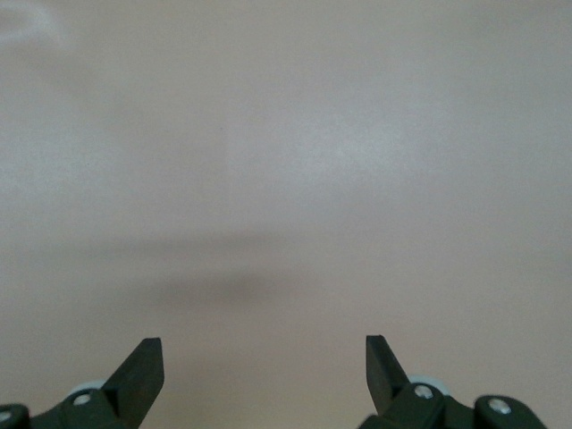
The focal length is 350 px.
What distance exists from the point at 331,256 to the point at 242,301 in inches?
7.07

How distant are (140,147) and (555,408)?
89.4 cm

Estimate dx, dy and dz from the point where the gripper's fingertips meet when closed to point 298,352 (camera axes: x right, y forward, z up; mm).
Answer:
(31, 472, -192)

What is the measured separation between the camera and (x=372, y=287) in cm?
62.2

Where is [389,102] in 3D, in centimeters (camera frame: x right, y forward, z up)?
(17.3, 59.1, 19.5)

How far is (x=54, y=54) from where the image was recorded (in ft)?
1.936

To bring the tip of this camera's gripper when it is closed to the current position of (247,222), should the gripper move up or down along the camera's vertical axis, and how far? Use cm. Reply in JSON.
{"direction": "up", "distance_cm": 4.7}

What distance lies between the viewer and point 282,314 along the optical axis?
0.629 metres

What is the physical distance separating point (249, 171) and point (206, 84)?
16.5 centimetres

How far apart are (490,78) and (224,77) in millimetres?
453

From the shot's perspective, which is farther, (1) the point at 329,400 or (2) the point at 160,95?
(1) the point at 329,400

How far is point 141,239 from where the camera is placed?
0.619m

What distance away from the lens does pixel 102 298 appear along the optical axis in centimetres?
63.0

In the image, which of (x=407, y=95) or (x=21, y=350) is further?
(x=21, y=350)

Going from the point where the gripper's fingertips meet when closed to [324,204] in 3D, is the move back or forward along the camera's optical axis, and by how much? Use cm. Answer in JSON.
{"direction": "forward", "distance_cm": 44.5}

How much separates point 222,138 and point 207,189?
9.2 centimetres

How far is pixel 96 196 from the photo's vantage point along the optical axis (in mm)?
612

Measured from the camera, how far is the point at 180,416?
65.1cm

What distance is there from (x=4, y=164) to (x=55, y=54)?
0.697ft

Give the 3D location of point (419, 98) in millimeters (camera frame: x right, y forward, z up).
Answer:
(225, 590, 201)

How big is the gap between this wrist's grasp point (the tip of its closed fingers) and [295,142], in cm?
47.5

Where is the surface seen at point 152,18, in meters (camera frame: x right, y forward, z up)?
(-0.231, 0.582, 0.336)

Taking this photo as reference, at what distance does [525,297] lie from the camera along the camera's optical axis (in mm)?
620

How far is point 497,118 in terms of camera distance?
591mm
